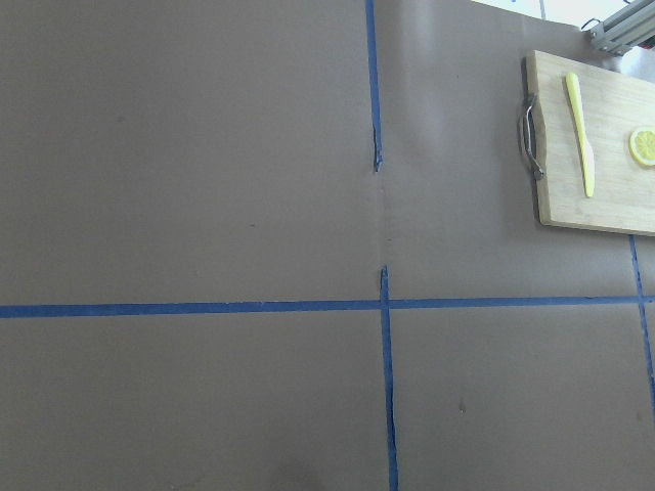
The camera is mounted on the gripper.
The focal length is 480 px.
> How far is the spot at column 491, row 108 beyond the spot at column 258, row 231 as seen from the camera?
141 mm
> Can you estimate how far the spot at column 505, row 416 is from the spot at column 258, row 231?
348 mm
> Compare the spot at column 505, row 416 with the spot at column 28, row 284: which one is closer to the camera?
The spot at column 28, row 284
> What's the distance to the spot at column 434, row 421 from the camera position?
506 mm
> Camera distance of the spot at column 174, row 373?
419 mm
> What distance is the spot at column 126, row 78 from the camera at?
445 mm
